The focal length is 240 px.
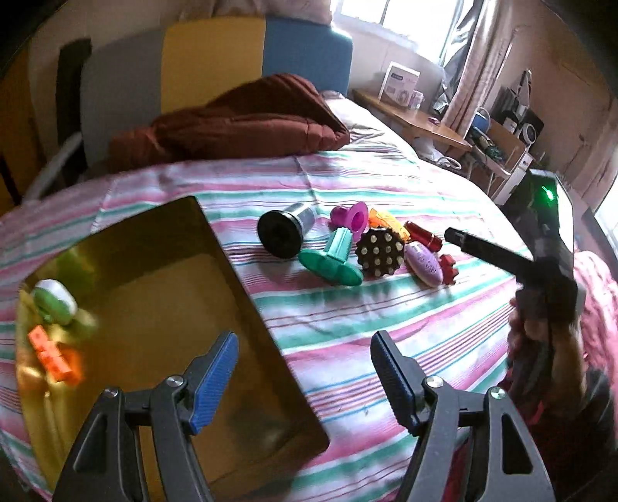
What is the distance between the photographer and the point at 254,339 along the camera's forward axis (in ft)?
0.71

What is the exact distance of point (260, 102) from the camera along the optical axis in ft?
1.54

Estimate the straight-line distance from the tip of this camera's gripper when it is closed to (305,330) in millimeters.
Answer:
108

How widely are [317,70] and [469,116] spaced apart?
1.16m

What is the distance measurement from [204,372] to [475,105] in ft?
6.13

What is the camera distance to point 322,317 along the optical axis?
0.25m

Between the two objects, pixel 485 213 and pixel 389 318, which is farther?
pixel 485 213

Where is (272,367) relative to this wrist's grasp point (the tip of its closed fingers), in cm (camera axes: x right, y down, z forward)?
(-2.8, 5.4, 7.3)

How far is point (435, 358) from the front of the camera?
9.39 inches

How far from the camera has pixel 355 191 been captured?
400 mm

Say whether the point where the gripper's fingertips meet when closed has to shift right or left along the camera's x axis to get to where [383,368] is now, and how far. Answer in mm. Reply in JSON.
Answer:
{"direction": "right", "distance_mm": 33}

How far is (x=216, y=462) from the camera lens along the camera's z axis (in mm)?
146

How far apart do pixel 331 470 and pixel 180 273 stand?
0.26 metres

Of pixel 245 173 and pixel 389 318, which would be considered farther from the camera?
pixel 245 173

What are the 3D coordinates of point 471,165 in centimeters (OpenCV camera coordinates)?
(125.6, -77.9, 132.8)

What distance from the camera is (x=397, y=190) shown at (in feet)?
1.44

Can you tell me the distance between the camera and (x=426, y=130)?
2.597 ft

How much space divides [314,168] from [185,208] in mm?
261

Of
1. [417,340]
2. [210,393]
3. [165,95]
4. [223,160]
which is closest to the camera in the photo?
[210,393]

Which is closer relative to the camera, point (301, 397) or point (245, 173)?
point (301, 397)

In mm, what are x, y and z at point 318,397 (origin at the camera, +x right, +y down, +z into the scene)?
(13, 116, 194)

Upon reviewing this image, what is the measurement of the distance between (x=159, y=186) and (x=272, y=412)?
1.205 ft

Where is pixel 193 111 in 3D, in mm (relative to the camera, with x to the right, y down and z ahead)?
(-286, -413, 468)

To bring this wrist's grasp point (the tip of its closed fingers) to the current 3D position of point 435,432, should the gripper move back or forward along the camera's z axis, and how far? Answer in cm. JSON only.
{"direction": "back", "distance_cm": 8.6}

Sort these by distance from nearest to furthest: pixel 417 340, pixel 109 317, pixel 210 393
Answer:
pixel 210 393 < pixel 109 317 < pixel 417 340

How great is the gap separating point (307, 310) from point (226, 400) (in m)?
0.12

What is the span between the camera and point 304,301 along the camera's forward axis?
0.837 feet
